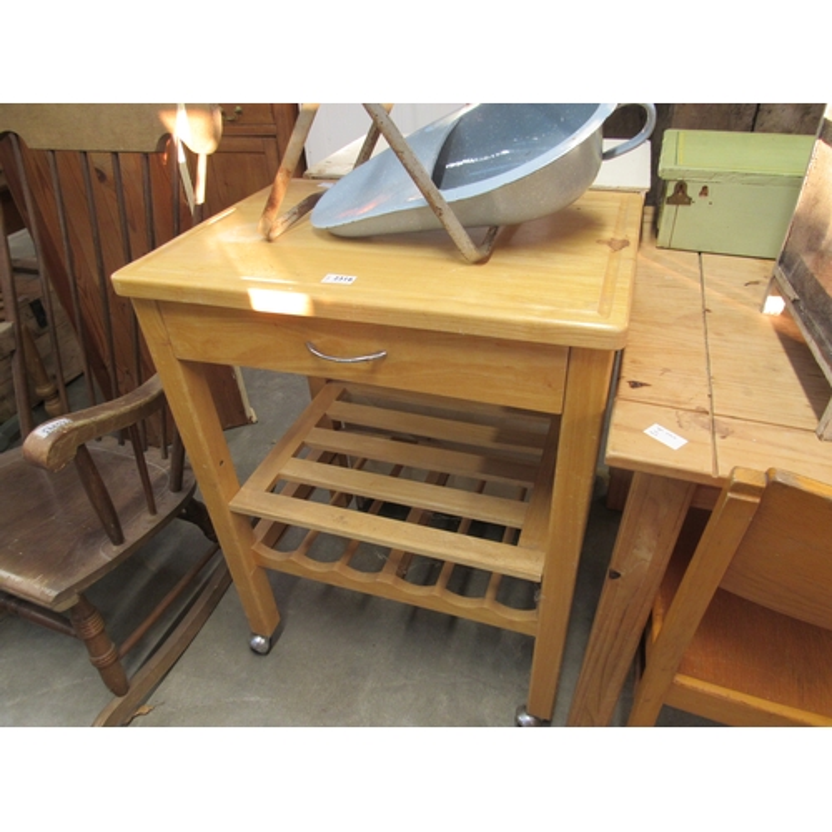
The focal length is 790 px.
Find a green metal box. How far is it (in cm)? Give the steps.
Location: (729, 190)
Edges: (659, 208), (804, 172)
Apparent size = √((804 − 659)² + (208 − 172)²) = 149 px
True size ≈ 22.8 cm
Depth = focal length × true size / apparent size = 790 × 22.8 / 149 = 120.9 cm
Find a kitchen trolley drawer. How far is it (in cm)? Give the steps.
Location: (373, 355)
Edges: (170, 328), (563, 381)
Apparent size = √((563 − 170)² + (381 − 328)²) = 397 px
True size ≈ 50.8 cm
Depth = focal length × true size / apparent size = 790 × 50.8 / 397 = 101.1 cm
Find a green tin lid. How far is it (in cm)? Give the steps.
Location: (734, 157)
Edges: (661, 155), (809, 157)
Apparent size = √((809 − 661)² + (157 − 155)²) = 148 px
True size ≈ 22.6 cm
Depth = focal length × true size / apparent size = 790 × 22.6 / 148 = 120.6 cm
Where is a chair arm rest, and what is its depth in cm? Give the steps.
Location: (89, 426)
Edges: (24, 456), (162, 390)
Apparent size = √((162 − 24)² + (456 − 390)²) = 153 px
True size ≈ 21.1 cm
Depth = focal length × true size / apparent size = 790 × 21.1 / 153 = 108.9 cm
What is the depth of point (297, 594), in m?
1.598
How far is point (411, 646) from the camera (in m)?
1.481
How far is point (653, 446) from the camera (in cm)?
86.9
